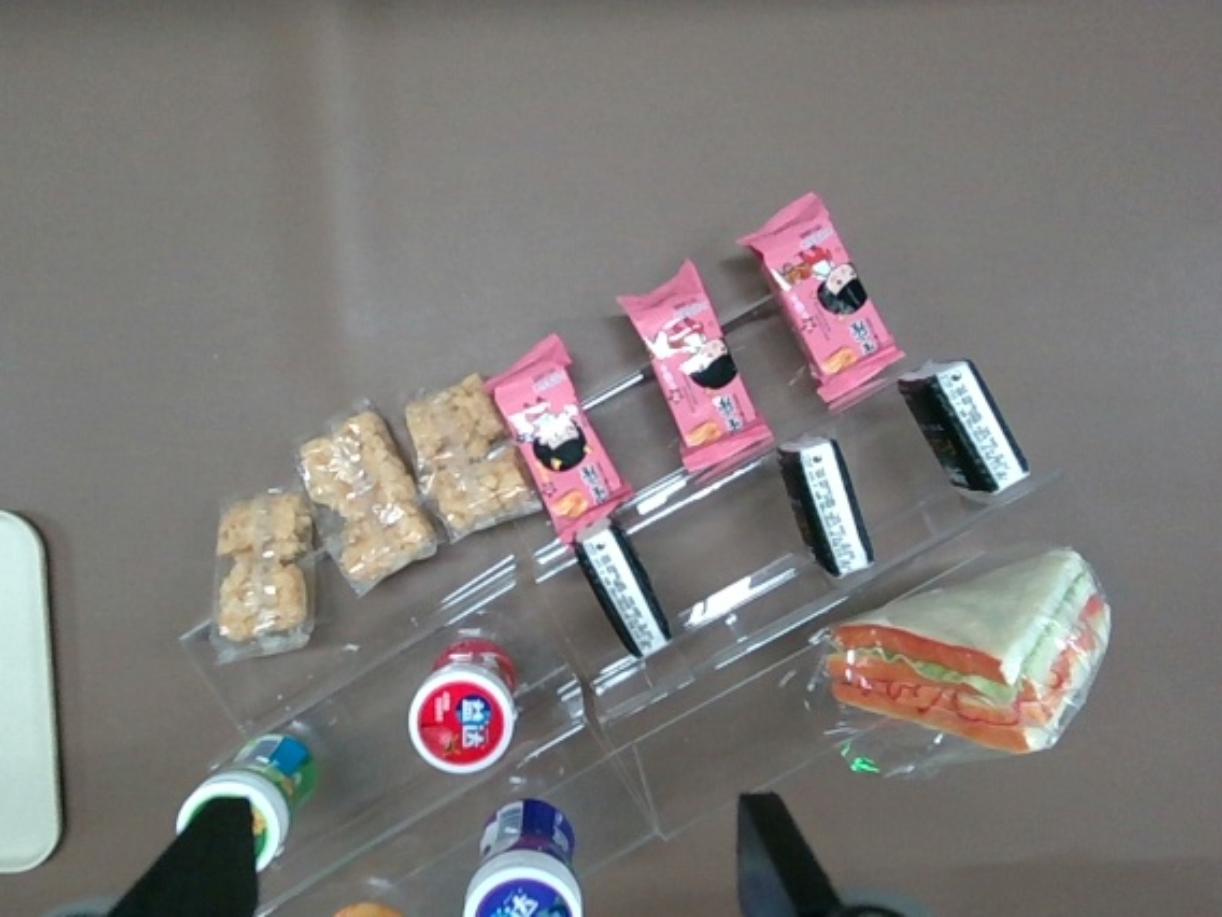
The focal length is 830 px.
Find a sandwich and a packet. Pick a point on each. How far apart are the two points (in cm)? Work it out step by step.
Sandwich: at (988, 657), depth ≈ 35.0 cm
Packet: at (721, 425), depth ≈ 52.6 cm
Difference across the image ≈ 14.2 cm
Depth difference = 52.6 - 35.0 = 17.6 cm
Distance = √(difference across the image² + depth difference²) = √(14.2² + 17.6²) = 22.6 cm
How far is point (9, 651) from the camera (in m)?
0.602
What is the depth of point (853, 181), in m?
0.576
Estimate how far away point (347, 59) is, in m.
0.574
